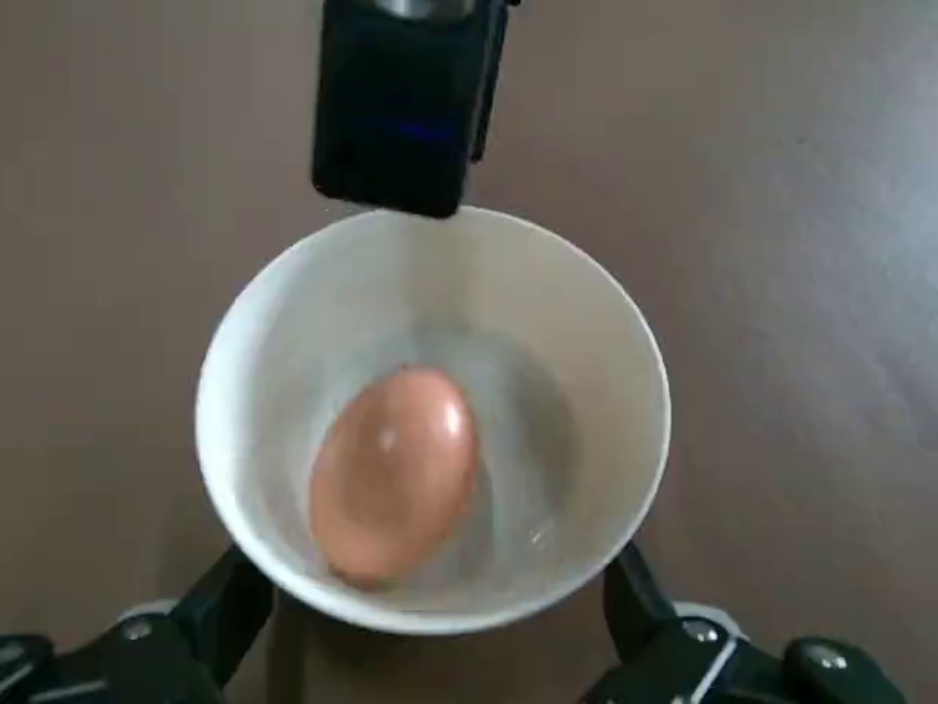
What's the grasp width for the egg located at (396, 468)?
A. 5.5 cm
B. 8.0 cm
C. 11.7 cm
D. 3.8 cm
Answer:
A
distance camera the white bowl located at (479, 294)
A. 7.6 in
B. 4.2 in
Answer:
A
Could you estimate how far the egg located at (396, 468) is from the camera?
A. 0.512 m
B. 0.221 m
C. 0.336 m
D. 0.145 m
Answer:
D
